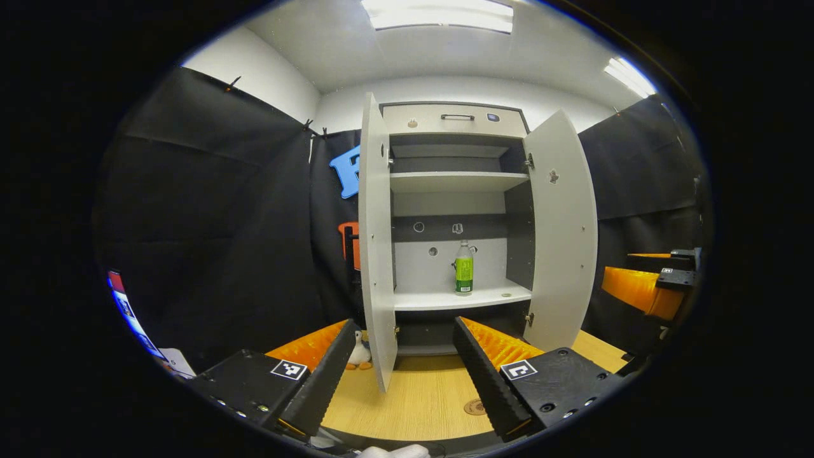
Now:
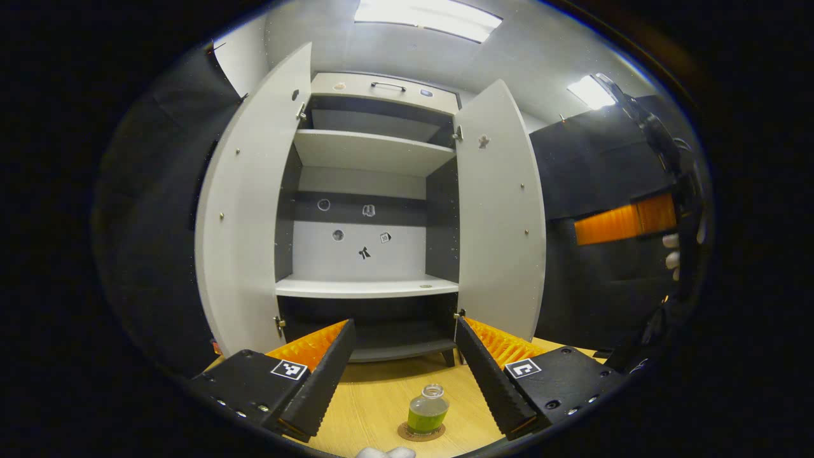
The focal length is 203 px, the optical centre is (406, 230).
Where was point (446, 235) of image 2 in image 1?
[524, 245]
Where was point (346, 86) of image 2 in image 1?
[419, 122]
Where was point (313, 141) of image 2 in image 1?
[404, 181]
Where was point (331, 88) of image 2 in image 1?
[404, 126]
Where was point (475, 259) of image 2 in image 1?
[544, 276]
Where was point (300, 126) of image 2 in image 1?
[391, 171]
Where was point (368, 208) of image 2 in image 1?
[457, 226]
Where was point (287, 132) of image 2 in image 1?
[383, 180]
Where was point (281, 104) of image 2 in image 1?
[377, 170]
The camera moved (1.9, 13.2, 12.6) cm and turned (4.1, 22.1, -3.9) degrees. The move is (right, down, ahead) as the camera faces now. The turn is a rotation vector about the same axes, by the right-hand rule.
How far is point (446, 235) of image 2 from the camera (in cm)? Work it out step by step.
Same point in image 1: (524, 245)
Lens distortion: too large to triangulate
Estimated depth ≈ 59.2 cm
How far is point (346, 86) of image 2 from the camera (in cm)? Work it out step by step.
Same point in image 1: (419, 122)
Lens distortion: too large to triangulate
Estimated depth ≈ 43.4 cm
